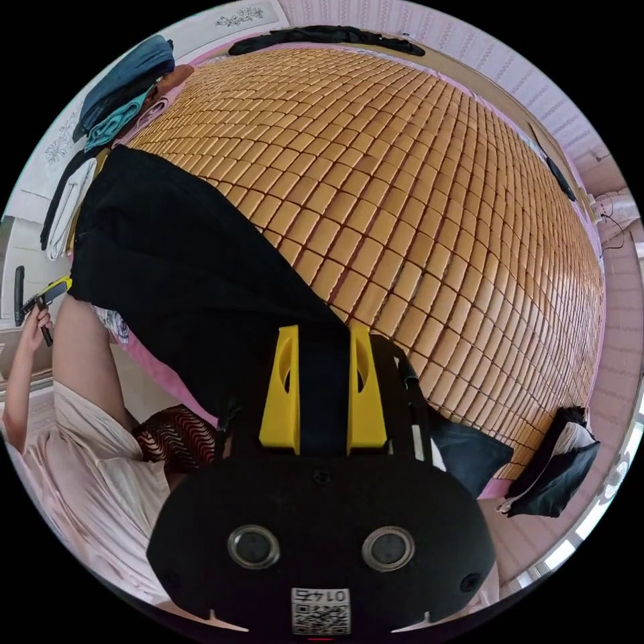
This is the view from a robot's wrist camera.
- quick q: the surface at (452, 294) farther from cam than the surface at (299, 469)? (Y/N)
= Y
- Estimate how far from the lens the surface at (396, 259) is. I need it in millimeters.
= 191
- What's the distance from my viewpoint to the surface at (382, 327), in millimeters?
= 194
- distance camera the surface at (331, 286)
I need it in millimeters.
= 195
- I'd like to know the distance between the surface at (299, 469) and the surface at (382, 327). I need it in millimeters.
= 171
- Estimate how far from the lens the surface at (180, 207) is. I need it in millimeters.
= 182
- I want to know how far the surface at (410, 233) is from the camera. I need it in millimeters.
= 188
